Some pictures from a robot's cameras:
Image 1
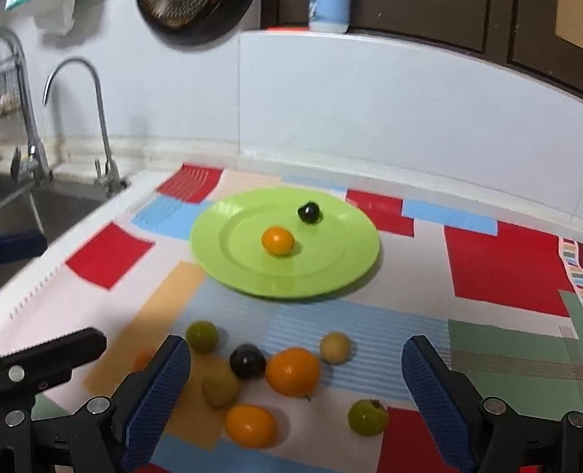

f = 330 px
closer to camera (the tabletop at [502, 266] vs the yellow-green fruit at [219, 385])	yellow-green fruit
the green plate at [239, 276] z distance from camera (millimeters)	315
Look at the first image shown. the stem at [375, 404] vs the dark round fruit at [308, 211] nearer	stem
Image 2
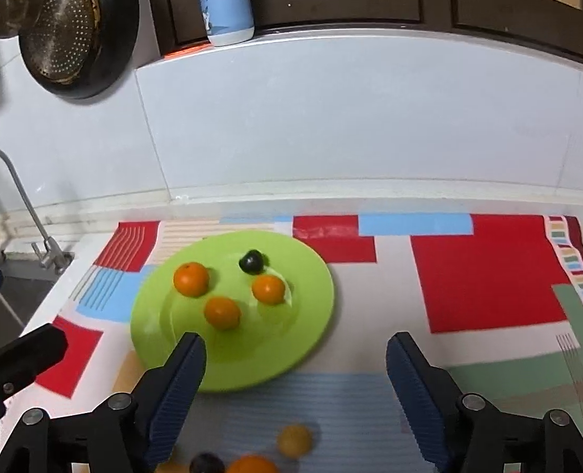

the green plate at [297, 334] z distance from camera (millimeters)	285
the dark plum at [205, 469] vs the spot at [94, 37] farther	spot at [94, 37]
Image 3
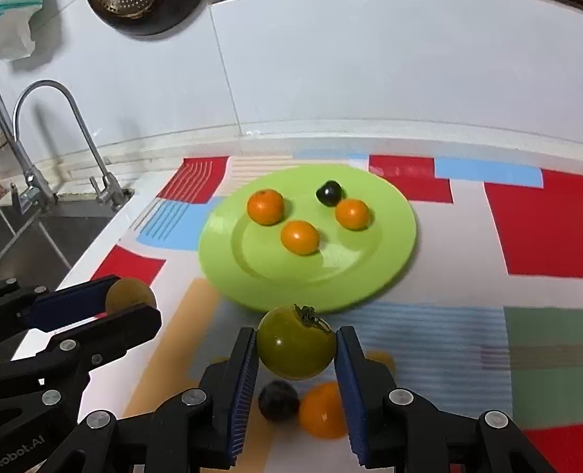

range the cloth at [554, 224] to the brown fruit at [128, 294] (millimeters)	410
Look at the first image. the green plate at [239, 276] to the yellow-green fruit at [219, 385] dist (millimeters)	126
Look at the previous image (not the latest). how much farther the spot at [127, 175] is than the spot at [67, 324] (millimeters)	125
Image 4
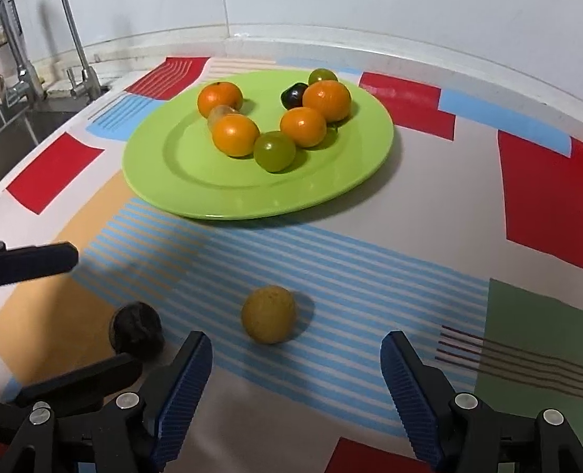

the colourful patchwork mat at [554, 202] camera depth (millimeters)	202
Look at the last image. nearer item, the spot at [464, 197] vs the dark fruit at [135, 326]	dark fruit at [135, 326]
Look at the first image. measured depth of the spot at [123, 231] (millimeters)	386
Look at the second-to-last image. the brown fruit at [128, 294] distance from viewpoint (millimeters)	147
